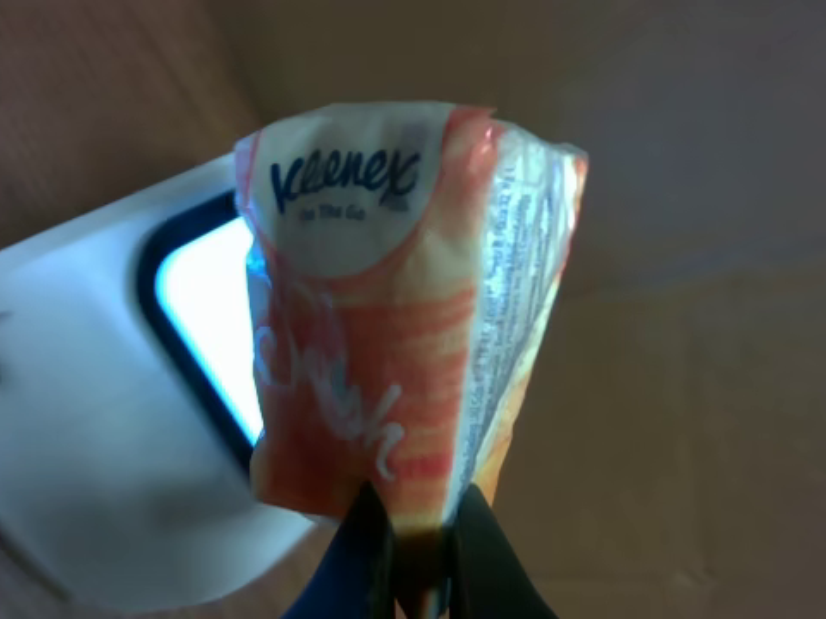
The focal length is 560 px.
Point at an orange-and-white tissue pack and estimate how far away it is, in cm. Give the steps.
Location: (410, 200)
Edges: (411, 104), (411, 533)
Size in pixels = 533 − 104 = 429 px
Real size ≈ 6.1 cm
Distance from the camera = focal length × real size / size in pixels = 560 × 6.1 / 429 = 8.0 cm
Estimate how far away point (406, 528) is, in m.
0.079
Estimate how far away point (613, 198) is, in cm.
19.8
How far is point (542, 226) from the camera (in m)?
0.083
